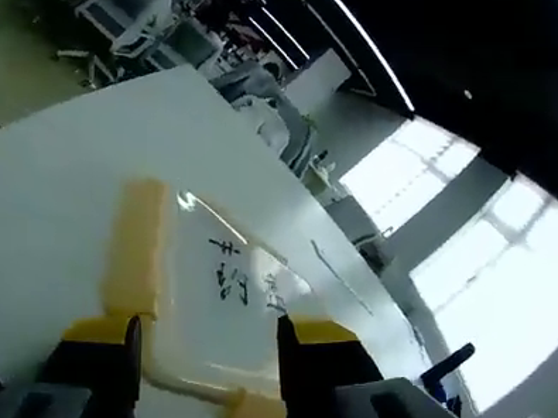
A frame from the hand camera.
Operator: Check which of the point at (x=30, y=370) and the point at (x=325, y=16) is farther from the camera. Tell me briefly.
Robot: That would be the point at (x=325, y=16).
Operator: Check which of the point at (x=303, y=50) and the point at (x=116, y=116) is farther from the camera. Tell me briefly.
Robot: That would be the point at (x=303, y=50).
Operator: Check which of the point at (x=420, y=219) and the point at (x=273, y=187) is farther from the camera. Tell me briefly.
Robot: That would be the point at (x=420, y=219).
